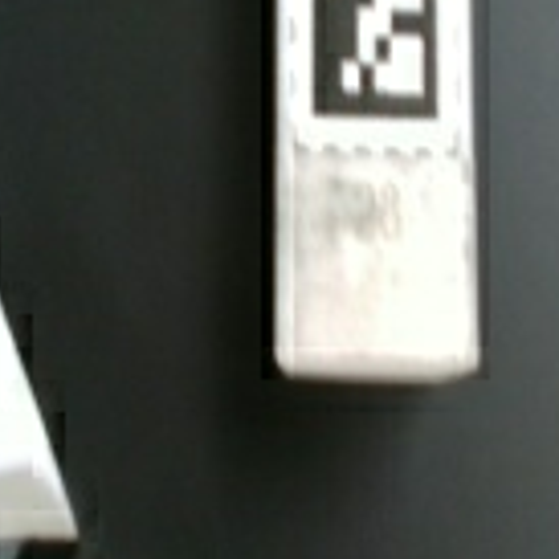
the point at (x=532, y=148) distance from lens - 12.6 cm
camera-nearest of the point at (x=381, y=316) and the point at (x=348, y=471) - The point at (x=381, y=316)
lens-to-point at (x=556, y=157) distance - 12.6 cm
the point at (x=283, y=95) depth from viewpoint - 9.8 cm
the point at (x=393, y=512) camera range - 12.3 cm
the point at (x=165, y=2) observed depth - 13.1 cm
